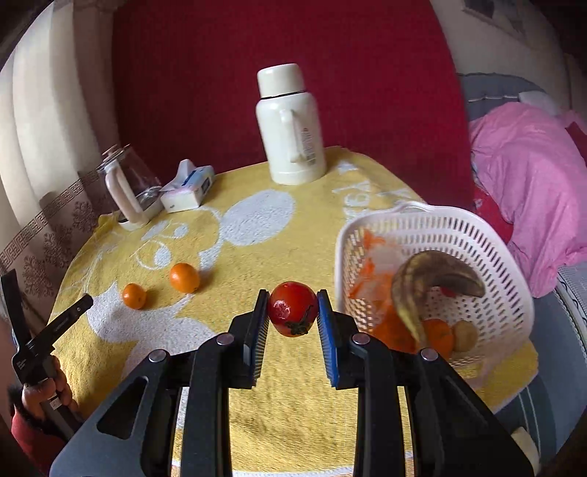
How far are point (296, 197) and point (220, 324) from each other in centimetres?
25.3

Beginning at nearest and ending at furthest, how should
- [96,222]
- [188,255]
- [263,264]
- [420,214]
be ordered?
1. [420,214]
2. [263,264]
3. [188,255]
4. [96,222]

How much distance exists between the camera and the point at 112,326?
242 mm

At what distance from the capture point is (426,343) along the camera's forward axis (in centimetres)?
11.6

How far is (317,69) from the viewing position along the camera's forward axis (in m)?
0.737

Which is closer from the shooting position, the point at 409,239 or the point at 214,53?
the point at 409,239

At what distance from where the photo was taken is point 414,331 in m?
0.123

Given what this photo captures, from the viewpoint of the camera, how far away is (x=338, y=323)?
0.091 metres

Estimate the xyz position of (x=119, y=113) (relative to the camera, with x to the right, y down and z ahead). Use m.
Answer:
(-0.896, -0.666, 0.784)

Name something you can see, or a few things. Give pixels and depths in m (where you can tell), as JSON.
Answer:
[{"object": "red fruit", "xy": [292, 307], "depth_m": 0.106}, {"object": "browned banana", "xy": [433, 279], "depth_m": 0.144}, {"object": "white plastic basket", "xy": [488, 235]}]

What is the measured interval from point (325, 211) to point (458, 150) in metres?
0.971

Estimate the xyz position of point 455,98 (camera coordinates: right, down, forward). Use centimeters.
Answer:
(79.6, -68.9, 70.5)

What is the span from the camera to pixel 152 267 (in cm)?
33.0

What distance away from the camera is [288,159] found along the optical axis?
1.366 ft

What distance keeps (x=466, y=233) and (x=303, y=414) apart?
0.236 m

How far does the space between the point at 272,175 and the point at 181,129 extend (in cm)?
70.4

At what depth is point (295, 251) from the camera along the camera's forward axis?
0.297m

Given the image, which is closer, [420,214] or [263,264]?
[420,214]
